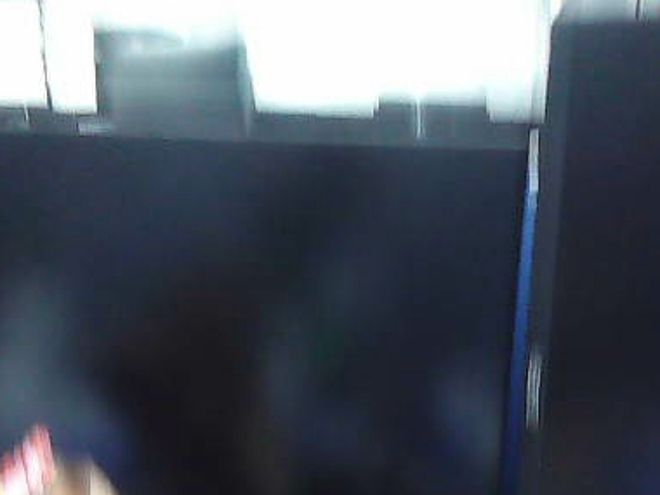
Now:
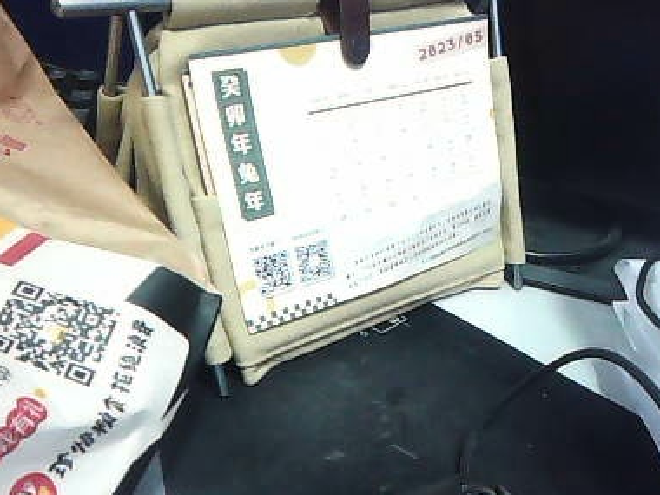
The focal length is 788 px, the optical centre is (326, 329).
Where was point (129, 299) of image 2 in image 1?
out of view
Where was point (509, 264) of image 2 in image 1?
out of view
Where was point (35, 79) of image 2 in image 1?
out of view
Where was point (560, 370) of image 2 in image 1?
out of view
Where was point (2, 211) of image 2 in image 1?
out of view
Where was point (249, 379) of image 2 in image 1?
out of view
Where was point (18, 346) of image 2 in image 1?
out of view
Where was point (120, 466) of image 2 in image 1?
out of view
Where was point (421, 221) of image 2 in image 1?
out of view
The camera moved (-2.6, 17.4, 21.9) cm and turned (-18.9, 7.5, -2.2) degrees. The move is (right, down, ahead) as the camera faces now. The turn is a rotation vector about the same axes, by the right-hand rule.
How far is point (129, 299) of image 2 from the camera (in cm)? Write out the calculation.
Same point in image 1: out of view, so can't triangulate
Depth by eye ≈ 25.2 cm
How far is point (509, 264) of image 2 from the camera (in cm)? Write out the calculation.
Same point in image 1: out of view, so can't triangulate
Depth by eye ≈ 43.1 cm
